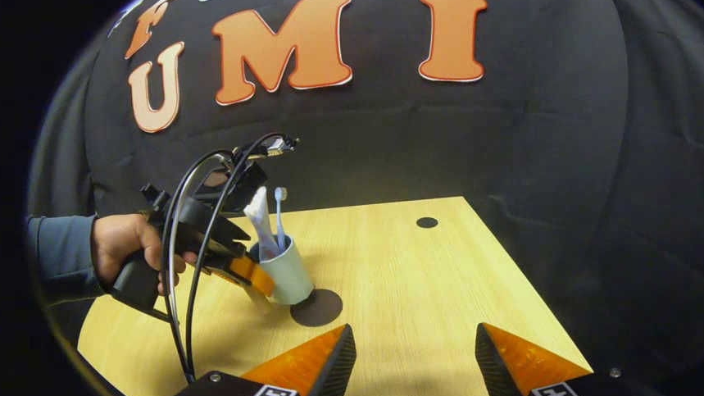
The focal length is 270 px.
> Does the point at (347, 96) lie beyond 120 cm of the camera?
(A) No
(B) Yes
(A) No
> Depth estimate for the point at (478, 376), please.
(A) 22.1 cm
(B) 47.9 cm
(A) 22.1 cm
> If I'm looking through this camera, how far away is the point at (425, 216)?
(A) 234.2 cm
(B) 123.1 cm
(C) 34.0 cm
(D) 64.7 cm
(D) 64.7 cm
> The point at (347, 96) is how far from the point at (330, 97)?
(A) 4.0 cm
(B) 8.4 cm
(A) 4.0 cm
> How far apart are the point at (281, 47) and the point at (504, 61) in real space, point to point?
(A) 52.8 cm
(B) 155.8 cm
(C) 267.8 cm
(D) 90.7 cm
(A) 52.8 cm
> What's the extra depth of the point at (423, 187) beyond the point at (281, 47)?
(A) 18.2 cm
(B) 9.4 cm
(C) 4.9 cm
(A) 18.2 cm
